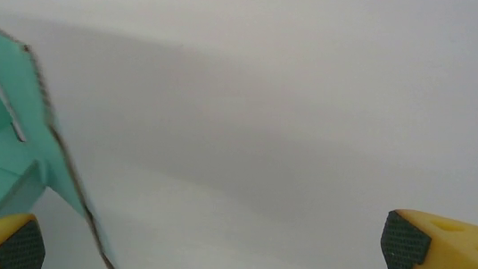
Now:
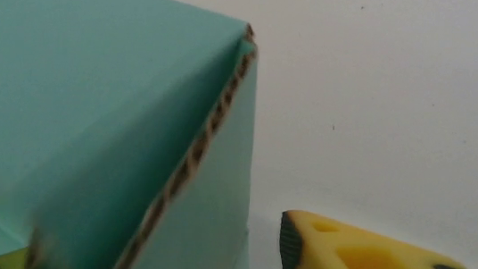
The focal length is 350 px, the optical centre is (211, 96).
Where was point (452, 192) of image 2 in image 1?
[233, 149]
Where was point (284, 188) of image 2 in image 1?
[129, 162]
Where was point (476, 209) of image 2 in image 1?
[246, 156]
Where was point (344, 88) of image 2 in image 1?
[169, 95]
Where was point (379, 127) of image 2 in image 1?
[191, 116]
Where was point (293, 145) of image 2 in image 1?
[135, 133]
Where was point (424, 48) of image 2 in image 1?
[217, 68]
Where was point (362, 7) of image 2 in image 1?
[180, 46]
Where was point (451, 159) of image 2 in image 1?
[232, 130]
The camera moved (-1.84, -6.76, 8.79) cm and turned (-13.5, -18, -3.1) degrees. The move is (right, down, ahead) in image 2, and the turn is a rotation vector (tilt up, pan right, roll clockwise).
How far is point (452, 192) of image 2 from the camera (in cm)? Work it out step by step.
In image 1: (233, 149)
Lens distortion: small
Without the rotation = (233, 149) rotated by (13.5, 18, 3.1) degrees = (348, 71)
Parallax in y = 71 - 192 = -121 px
Pixels from centre = 71 - 96 = -25 px
Depth = (focal length × move down - pixels from centre × move ahead) / parallax = (350 × (-6.76) - (-25) × 8.79) / (-121) = (-2366 - (-219.75)) / (-121) = -2146.25 / (-121) = 17.7 cm
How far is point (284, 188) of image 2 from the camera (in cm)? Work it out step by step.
In image 1: (129, 162)
Lens distortion: small
Without the rotation = (129, 162) rotated by (13.5, 18, 3.1) degrees = (240, 76)
Parallax in y = 76 - 188 = -112 px
Pixels from centre = 76 - 96 = -20 px
Depth = (focal length × move down - pixels from centre × move ahead) / parallax = (350 × (-6.76) - (-20) × 8.79) / (-112) = (-2366 - (-175.8)) / (-112) = -2190.2 / (-112) = 19.6 cm
